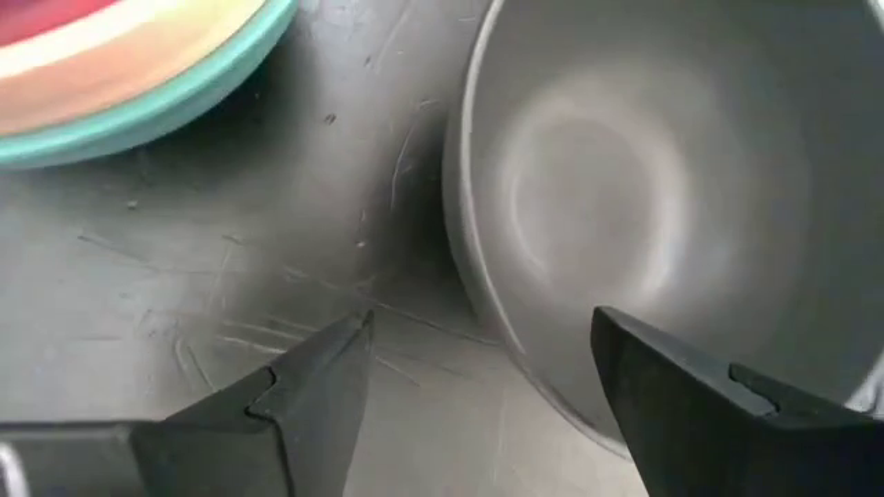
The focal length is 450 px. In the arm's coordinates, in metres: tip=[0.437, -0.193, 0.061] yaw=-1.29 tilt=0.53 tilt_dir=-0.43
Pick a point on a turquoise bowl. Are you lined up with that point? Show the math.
Turquoise bowl: at (148, 116)
Going straight down, the gripper lands at: (486, 330)
Offset right in the image ~ -0.071 m
Offset up in the image ~ 0.042 m
Image right, in the arm's axes = (cos(yaw), sin(yaw)) = (cos(-1.29), sin(-1.29)) = (0.277, -0.961)
Image up, in the arm's axes = (-sin(yaw), cos(yaw)) = (0.961, 0.277)
Move = offset right * image right + offset up * image up = -0.071 * (0.277, -0.961) + 0.042 * (0.961, 0.277) = (0.021, 0.080) m
Target = tip + move = (0.437, -0.193) + (0.021, 0.080) = (0.458, -0.113) m
Length of the move = sqrt(0.021**2 + 0.080**2) = 0.083 m
Lined up (within 0.02 m)? 0.083 >= 0.02, so no
